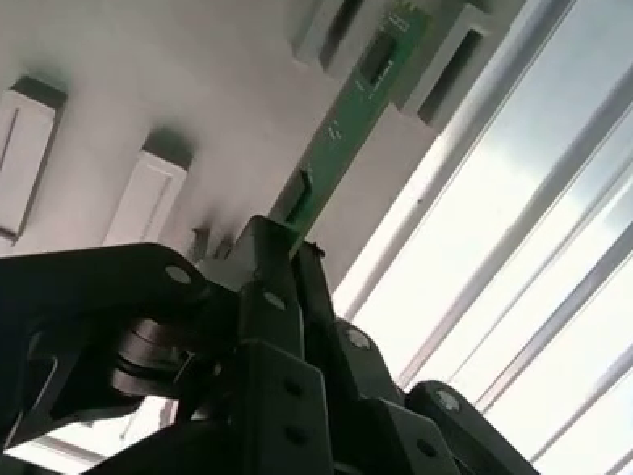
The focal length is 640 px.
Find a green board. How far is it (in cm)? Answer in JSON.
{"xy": [367, 92], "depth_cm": 15.7}
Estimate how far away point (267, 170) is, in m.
0.226
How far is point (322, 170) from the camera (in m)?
0.162
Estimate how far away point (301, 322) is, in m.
0.123
